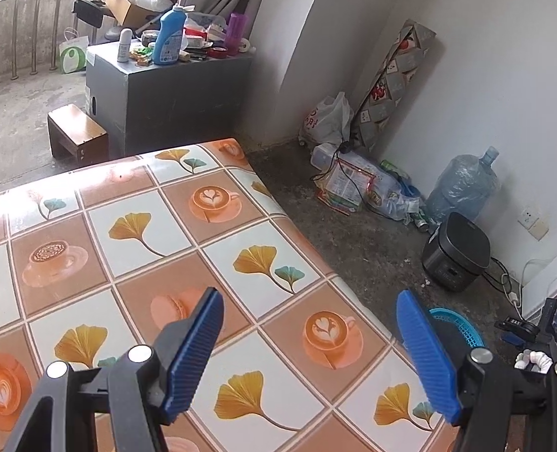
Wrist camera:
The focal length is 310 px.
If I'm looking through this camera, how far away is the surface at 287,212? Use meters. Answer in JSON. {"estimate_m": 1.120}
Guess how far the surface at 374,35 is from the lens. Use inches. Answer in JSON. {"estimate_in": 51.0}
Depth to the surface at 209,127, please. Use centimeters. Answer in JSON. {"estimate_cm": 118.1}
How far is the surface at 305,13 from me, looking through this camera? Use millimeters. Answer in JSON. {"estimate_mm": 956}
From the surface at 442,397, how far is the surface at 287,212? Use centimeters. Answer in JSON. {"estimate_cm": 105.8}
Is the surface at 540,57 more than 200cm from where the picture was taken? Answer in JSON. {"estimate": false}
